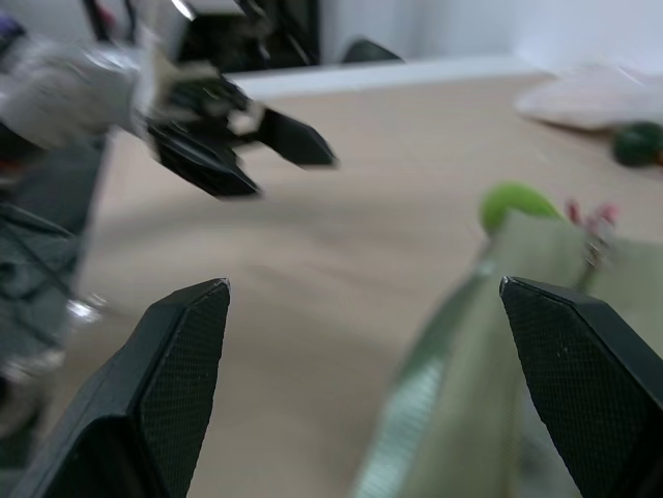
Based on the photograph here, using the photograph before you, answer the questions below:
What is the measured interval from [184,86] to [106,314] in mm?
199

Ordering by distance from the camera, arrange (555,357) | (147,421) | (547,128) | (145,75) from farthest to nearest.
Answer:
(547,128) > (145,75) > (555,357) > (147,421)

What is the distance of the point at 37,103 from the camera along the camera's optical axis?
274mm

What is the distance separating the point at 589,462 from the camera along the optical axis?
0.069 meters

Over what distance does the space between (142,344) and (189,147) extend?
0.180 metres

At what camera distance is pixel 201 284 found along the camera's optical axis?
98mm

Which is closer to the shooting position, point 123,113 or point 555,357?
point 555,357

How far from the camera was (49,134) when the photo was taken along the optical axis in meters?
0.291

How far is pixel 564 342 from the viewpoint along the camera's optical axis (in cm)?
7.7

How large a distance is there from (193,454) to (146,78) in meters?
0.245

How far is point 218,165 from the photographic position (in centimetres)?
21.4

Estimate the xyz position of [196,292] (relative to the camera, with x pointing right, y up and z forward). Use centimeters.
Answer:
(-2.8, -0.9, 8.7)

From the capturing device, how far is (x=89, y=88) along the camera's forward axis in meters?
0.279

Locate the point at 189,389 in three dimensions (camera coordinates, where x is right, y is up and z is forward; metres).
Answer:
(-0.025, -0.025, 0.073)

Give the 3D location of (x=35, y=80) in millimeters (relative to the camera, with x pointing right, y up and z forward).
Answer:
(-193, 111, 267)

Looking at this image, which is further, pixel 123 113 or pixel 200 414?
pixel 123 113

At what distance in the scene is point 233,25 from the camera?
0.788 feet

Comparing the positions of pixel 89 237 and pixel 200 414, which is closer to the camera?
pixel 200 414

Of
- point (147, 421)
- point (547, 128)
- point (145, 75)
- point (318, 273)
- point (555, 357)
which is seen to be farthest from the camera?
point (547, 128)

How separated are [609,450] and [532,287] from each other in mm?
34

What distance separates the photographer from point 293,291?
34.6 cm

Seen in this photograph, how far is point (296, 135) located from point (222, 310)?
18.3 centimetres
